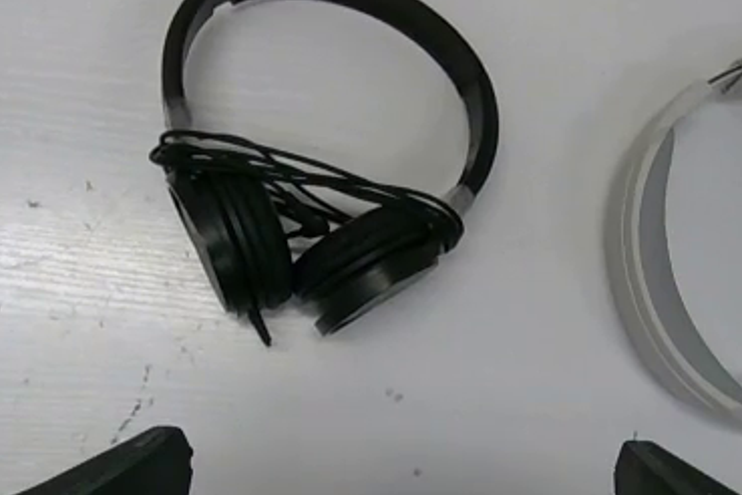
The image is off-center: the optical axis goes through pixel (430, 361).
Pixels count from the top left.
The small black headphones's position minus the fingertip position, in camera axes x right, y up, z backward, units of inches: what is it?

[-2.7, 3.2, -6.6]

